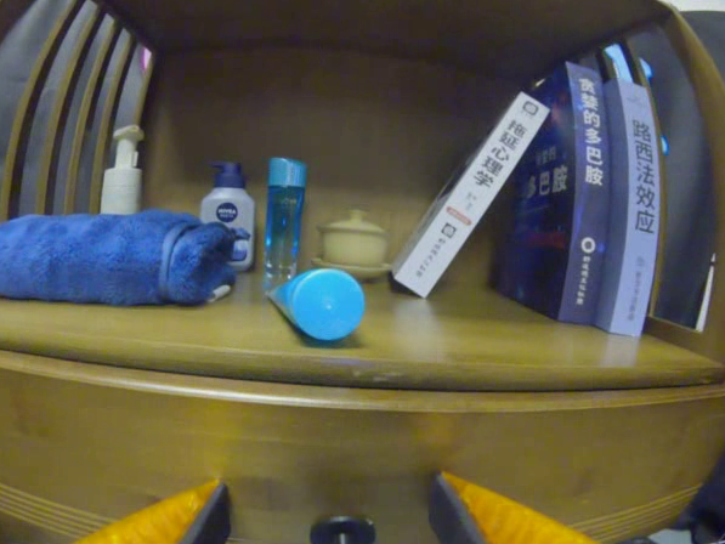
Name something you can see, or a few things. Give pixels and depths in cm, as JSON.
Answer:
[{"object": "tall blue bottle", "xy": [283, 214], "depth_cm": 41.6}, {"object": "rolled blue towel", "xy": [101, 258], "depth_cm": 19.4}, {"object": "white pump bottle", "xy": [122, 173], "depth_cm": 37.4}, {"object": "wooden countertop", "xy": [466, 351], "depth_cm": 17.8}, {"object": "small lidded cup", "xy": [353, 241], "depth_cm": 40.1}, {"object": "blue tube", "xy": [318, 302], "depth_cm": 16.1}]

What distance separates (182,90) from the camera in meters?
0.467

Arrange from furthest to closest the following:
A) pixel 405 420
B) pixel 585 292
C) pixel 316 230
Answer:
pixel 316 230
pixel 585 292
pixel 405 420

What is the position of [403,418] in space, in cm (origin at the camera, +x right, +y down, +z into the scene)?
(1.6, 5.9, 13.3)

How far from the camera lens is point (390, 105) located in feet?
1.653

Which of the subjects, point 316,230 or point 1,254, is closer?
point 1,254

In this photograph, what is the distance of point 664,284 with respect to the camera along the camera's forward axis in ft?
0.930

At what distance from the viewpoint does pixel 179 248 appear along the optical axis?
0.213m

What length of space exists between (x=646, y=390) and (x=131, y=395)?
248 millimetres

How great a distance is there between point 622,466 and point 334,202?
0.449 metres

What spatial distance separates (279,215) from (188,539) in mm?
374

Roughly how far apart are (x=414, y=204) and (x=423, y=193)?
21 mm

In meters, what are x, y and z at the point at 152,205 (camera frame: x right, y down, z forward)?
(-0.275, -0.113, 0.476)

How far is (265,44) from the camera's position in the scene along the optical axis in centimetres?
46.8

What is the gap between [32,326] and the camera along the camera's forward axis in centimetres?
14.4

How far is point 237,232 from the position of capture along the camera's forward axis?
371mm

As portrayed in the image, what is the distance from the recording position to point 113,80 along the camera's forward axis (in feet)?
1.136

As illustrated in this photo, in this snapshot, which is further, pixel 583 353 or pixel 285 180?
pixel 285 180
